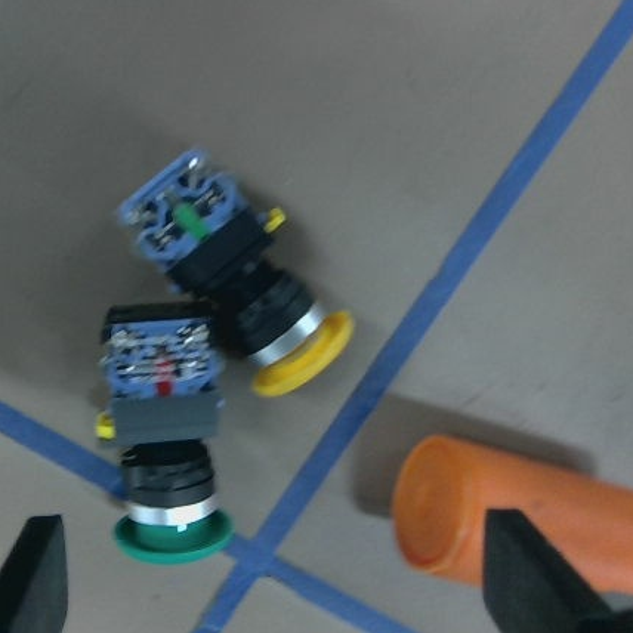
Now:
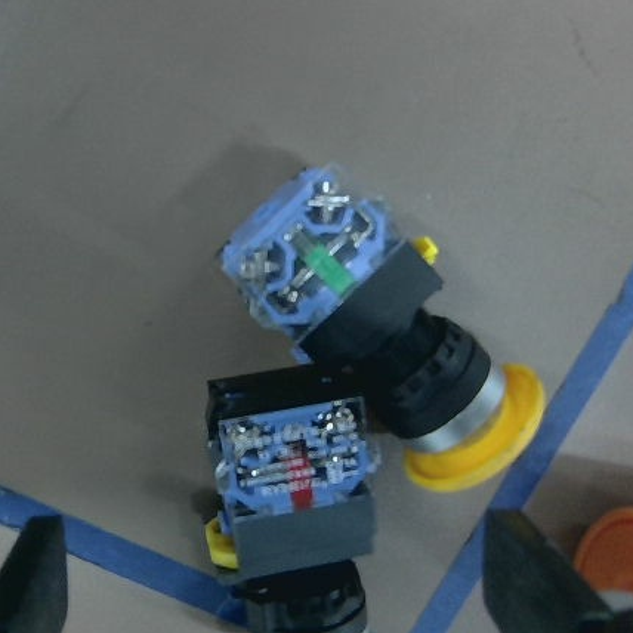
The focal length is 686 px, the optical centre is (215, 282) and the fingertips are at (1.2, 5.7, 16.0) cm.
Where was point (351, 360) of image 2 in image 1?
[207, 290]
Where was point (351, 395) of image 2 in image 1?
[204, 315]
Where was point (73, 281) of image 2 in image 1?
[11, 220]
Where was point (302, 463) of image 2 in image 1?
[165, 362]
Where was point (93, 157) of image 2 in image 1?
[33, 129]
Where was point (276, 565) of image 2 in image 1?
[142, 437]
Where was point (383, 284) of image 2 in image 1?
[230, 235]
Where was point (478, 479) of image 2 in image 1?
[295, 385]
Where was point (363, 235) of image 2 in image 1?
[218, 198]
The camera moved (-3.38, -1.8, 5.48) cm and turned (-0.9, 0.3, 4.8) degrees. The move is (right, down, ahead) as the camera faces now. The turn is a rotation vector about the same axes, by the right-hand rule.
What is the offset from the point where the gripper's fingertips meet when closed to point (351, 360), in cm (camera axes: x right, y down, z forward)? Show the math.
Match in image 1: (207, 290)
Lens distortion: small
Corrected for the turn = (207, 290) rotated by (0.9, -0.3, -4.8) degrees = (204, 280)
Parallax in x = 204 - 351 = -147 px
Pixels from centre = 204 - 215 = -11 px
Depth = (focal length × move right - pixels from centre × move ahead) / parallax = (686 × (-3.38) - (-11) × 5.48) / (-147) = (-2318.68 - (-60.28)) / (-147) = -2258.4 / (-147) = 15.4 cm
Right of the camera = (x - centre x) × depth / focal length = (351 - 215) × 15.4 / 686 = 3.1 cm
Down from the camera = (y - centre y) × depth / focal length = (360 - 282) × 15.4 / 686 = 1.8 cm
From the fingertips = (right, down, depth) - fingertips = (3.1, 1.8, 15.4) - (1.2, 5.7, 16.0) = (1.9, -3.9, -0.6) cm
If I closed now, would that point be between the fingertips? no
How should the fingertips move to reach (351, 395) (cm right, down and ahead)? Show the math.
Match in image 1: (204, 315)
Lens distortion: small
Corrected for the turn = (204, 315) rotated by (0.9, -0.3, -4.8) degrees = (203, 305)
Parallax in x = 203 - 351 = -148 px
Pixels from centre = 203 - 215 = -12 px
Depth = (focal length × move right - pixels from centre × move ahead) / parallax = (686 × (-3.38) - (-12) × 5.48) / (-148) = (-2318.68 - (-65.76)) / (-148) = -2252.92 / (-148) = 15.2 cm
Right of the camera = (x - centre x) × depth / focal length = (351 - 215) × 15.2 / 686 = 3.0 cm
Down from the camera = (y - centre y) × depth / focal length = (395 - 282) × 15.2 / 686 = 2.5 cm
From the fingertips = (right, down, depth) - fingertips = (3.0, 2.5, 15.2) - (1.2, 5.7, 16.0) = (1.8, -3.2, -0.8) cm
If I closed now, would that point be between the fingertips? no
